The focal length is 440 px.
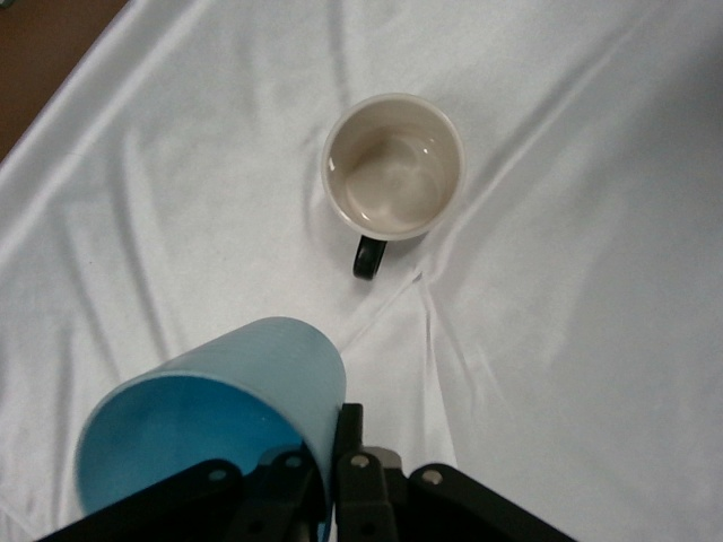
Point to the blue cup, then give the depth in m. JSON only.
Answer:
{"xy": [215, 412], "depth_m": 0.192}

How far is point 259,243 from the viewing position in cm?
38.3

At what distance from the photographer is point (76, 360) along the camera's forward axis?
0.406 metres

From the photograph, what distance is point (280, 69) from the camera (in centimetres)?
37.1

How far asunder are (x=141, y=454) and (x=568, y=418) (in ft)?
1.094

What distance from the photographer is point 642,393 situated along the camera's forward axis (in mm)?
360

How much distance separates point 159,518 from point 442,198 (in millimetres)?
307

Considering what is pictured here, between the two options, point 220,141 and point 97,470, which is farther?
point 220,141

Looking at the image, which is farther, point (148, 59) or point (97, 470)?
point (148, 59)

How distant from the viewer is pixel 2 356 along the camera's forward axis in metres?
0.413

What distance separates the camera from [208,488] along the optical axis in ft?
0.343

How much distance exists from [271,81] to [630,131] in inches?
11.73

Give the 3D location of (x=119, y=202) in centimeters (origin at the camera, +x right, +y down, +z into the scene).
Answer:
(-22.2, -6.6, 39.2)

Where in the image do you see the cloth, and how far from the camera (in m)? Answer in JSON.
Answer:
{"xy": [565, 339], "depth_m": 0.363}

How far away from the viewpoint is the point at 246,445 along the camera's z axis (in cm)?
19.5

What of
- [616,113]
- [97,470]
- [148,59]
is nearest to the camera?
[97,470]

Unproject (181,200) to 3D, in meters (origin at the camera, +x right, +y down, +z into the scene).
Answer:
(-0.163, -0.067, 0.387)

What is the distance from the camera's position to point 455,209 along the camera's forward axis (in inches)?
14.31

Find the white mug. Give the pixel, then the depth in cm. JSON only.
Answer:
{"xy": [393, 167], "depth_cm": 36.6}

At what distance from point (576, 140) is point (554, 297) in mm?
129
